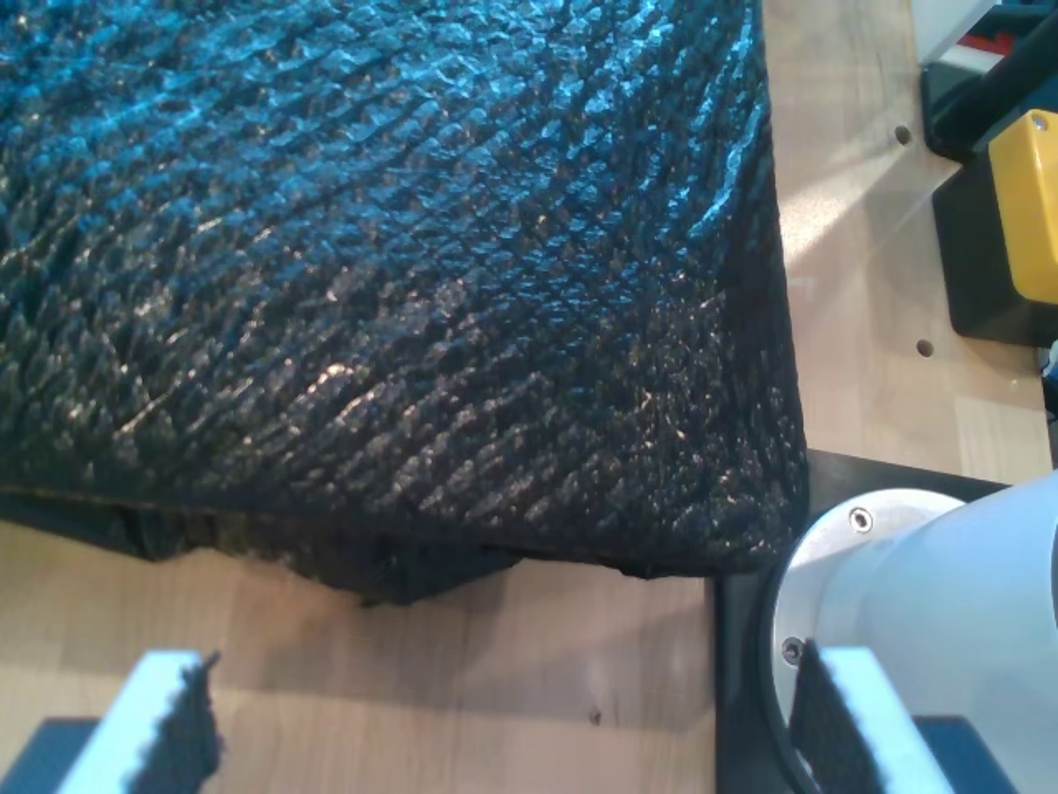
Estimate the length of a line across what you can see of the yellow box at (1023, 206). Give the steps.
True size ≈ 6.6 cm
Endpoints: (1023, 116), (1023, 296)
Size in the image = 296 - 116 = 180 px
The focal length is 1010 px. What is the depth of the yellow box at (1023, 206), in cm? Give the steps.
Distance = focal length · true size / size in the image = 1010 · 6.6 / 180 = 37.0 cm
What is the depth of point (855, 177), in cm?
41.5
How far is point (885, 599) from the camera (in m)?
0.302
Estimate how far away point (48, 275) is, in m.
0.218
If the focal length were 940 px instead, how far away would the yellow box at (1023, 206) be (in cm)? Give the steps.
Distance = focal length · true size / size in the image = 940 · 6.6 / 180 = 34.5 cm
